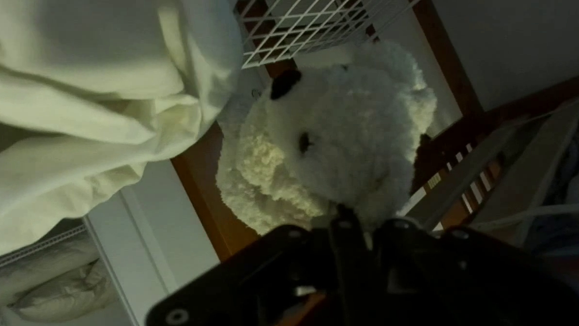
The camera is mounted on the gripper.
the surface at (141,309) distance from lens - 106 centimetres
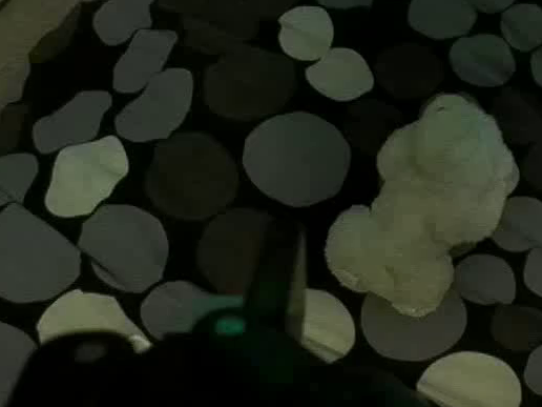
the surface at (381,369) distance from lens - 65 centimetres
